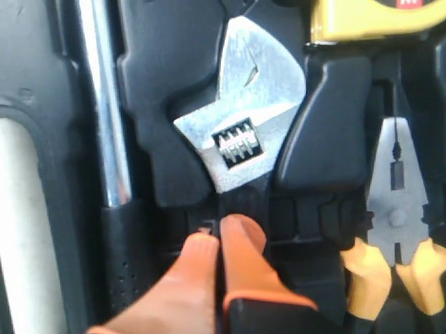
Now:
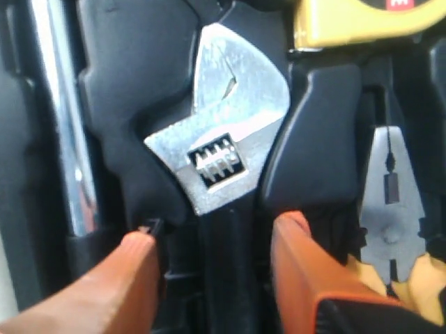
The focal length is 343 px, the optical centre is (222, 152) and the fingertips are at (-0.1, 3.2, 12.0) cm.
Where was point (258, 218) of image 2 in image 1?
[274, 198]
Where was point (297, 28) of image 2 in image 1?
[314, 23]
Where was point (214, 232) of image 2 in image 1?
[233, 209]
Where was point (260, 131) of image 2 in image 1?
[278, 116]
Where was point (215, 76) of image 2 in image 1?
[239, 64]
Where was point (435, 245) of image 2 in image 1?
[438, 232]
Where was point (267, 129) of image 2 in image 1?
[284, 115]
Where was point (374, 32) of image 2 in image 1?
[385, 28]
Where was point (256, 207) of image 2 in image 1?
[272, 187]
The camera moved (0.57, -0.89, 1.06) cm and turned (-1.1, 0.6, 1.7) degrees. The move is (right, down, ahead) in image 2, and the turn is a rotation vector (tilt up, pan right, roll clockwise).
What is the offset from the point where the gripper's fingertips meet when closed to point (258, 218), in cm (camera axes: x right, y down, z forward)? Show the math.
Same point in image 1: (274, 198)
Lens distortion: small
With the camera's turn undone = (274, 198) rotated by (1.1, -0.6, -1.7) degrees = (271, 190)
Shift in y = 190 − 218 = -28 px
Pixels from centre = 190 − 152 = 38 px
Depth = (focal length × move down − pixels from centre × move ahead) ÷ shift = (343 × (-0.89) − 38 × 1.06) ÷ (-28) = (-305.27 − 40.28) ÷ (-28) = -345.55 ÷ (-28) = 12.3 cm
Right of the camera = (x − centre x) × depth ÷ focal length = (258 − 222) × 12.3 ÷ 343 = 1.3 cm
Down from the camera = (y − centre y) × depth ÷ focal length = (218 − 152) × 12.3 ÷ 343 = 2.4 cm
From the fingertips = (right, down, depth) − fingertips = (1.3, 2.4, 12.3) − (-0.1, 3.2, 12.0) = (1.4, -0.8, 0.3) cm
Would closing now pinch that exact spot? maybe
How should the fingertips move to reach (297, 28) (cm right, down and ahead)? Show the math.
Same point in image 1: (314, 23)
Lens distortion: small
With the camera's turn undone = (314, 23) rotated by (1.1, -0.6, -1.7) degrees = (307, 13)
Shift in y = 13 − 28 = -15 px
Pixels from centre = 13 − 152 = -139 px
Depth = (focal length × move down − pixels from centre × move ahead) ÷ shift = (343 × (-0.89) − (-139) × 1.06) ÷ (-15) = (-305.27 − (-147.34)) ÷ (-15) = -157.93 ÷ (-15) = 10.5 cm
Right of the camera = (x − centre x) × depth ÷ focal length = (297 − 222) × 10.5 ÷ 343 = 2.3 cm
Down from the camera = (y − centre y) × depth ÷ focal length = (28 − 152) × 10.5 ÷ 343 = -3.8 cm
From the fingertips = (right, down, depth) − fingertips = (2.3, -3.8, 10.5) − (-0.1, 3.2, 12.0) = (2.4, -7.0, -1.5) cm
Would closing now pinch that exact spot? no
